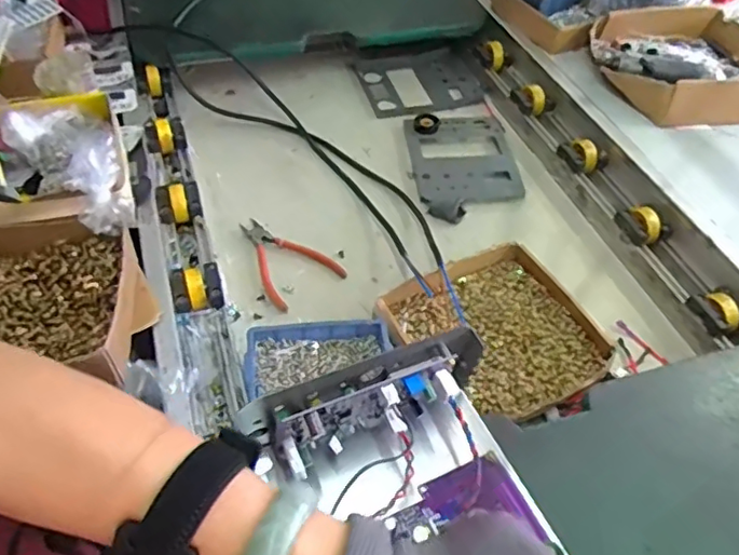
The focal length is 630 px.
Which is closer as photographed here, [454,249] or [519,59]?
[454,249]

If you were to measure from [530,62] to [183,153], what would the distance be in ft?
1.876

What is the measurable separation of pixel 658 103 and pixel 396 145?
37.3 centimetres

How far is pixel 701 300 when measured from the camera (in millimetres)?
715

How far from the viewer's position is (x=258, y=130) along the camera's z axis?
97.9 centimetres

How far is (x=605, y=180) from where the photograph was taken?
0.871m

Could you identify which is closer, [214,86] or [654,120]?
[654,120]

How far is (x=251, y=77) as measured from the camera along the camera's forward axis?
3.351 feet

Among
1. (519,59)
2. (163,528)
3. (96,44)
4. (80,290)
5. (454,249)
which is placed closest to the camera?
(163,528)

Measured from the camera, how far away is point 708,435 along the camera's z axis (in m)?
0.565

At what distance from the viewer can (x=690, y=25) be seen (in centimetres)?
104.3

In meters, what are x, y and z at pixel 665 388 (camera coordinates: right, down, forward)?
(0.280, 0.105, 0.595)

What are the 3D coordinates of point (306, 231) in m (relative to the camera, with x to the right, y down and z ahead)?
(-0.081, -0.060, 0.814)

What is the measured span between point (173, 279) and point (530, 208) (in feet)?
1.623

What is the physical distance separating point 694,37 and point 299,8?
680 mm

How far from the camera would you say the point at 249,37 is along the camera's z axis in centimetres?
106.6

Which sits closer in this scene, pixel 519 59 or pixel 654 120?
pixel 654 120

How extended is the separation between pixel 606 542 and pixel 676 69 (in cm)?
70.7

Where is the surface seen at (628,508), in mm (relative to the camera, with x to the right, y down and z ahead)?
(216, 192, 523)

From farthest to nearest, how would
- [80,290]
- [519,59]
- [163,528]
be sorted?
[519,59] → [80,290] → [163,528]

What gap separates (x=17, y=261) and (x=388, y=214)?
1.483 ft

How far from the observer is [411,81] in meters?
1.076

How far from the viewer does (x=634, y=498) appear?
1.737 feet
